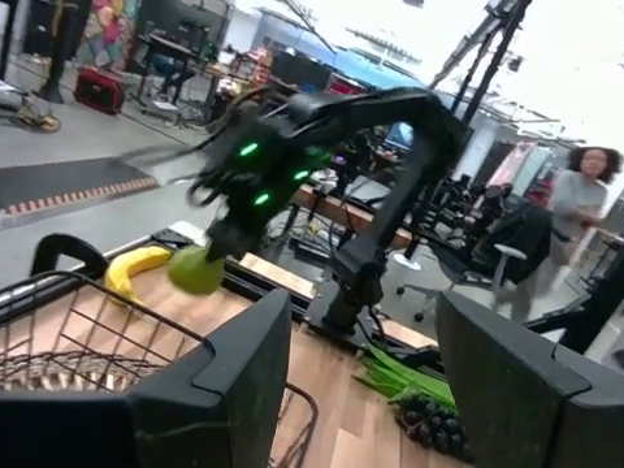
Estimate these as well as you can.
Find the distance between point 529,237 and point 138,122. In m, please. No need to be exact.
4.7 m.

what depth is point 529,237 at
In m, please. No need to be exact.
3.0 m.

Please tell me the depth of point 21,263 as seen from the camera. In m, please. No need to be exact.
2.0 m.

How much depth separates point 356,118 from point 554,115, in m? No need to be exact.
4.4 m.

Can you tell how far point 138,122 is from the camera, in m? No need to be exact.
5.4 m.

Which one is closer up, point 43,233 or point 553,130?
Point 43,233.

